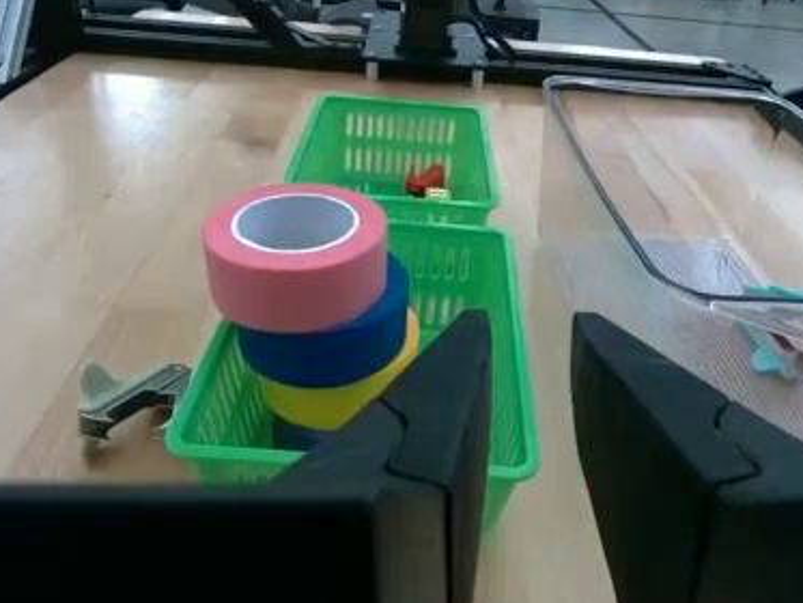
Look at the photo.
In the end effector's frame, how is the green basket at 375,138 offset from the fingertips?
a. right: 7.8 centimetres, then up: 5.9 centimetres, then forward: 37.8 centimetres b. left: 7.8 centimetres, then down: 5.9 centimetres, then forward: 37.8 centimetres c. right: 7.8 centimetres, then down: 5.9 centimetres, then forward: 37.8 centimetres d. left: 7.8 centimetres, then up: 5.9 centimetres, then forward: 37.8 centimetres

b. left: 7.8 centimetres, then down: 5.9 centimetres, then forward: 37.8 centimetres

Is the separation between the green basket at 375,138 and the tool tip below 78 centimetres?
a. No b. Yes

b. Yes

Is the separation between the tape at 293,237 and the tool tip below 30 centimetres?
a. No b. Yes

b. Yes

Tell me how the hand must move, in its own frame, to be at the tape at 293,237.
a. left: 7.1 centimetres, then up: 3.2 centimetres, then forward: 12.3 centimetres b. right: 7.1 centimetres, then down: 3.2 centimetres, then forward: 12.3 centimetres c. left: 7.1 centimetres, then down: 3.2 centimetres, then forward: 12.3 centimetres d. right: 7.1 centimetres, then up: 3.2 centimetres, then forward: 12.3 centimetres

c. left: 7.1 centimetres, then down: 3.2 centimetres, then forward: 12.3 centimetres

